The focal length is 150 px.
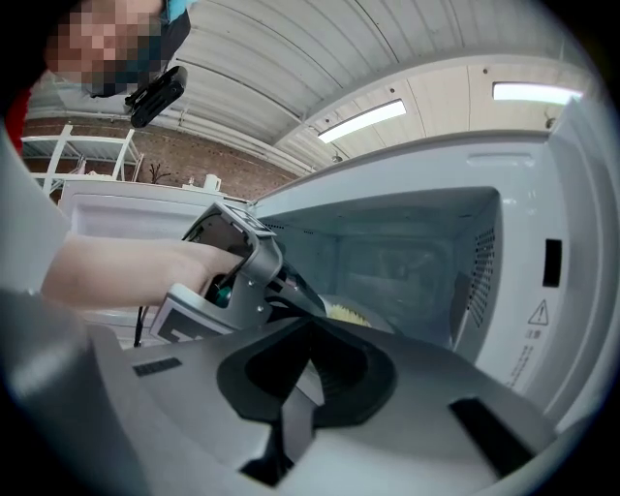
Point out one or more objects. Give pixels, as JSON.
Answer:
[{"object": "food", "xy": [348, 311]}]

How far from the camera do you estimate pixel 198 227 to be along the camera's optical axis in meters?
0.142

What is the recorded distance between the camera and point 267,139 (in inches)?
86.23

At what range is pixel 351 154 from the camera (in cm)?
245.8

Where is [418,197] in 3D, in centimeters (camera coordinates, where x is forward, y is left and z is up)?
(7.3, -6.5, 2.9)

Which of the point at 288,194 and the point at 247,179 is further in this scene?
the point at 247,179

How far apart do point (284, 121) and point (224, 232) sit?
8.216 ft

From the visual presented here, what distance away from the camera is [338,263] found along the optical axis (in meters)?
0.393

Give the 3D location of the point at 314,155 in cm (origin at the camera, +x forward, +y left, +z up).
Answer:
(262.4, -8.8, 179.5)

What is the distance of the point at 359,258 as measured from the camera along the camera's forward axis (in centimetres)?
34.9

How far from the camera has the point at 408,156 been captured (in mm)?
67

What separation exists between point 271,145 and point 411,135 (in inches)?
88.40

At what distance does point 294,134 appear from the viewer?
1827 millimetres

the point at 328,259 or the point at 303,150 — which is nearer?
the point at 328,259

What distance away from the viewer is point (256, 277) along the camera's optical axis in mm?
117

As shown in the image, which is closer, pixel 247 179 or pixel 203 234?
pixel 203 234

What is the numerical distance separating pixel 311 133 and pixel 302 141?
274mm

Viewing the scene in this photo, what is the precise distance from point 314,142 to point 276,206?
271.2 centimetres
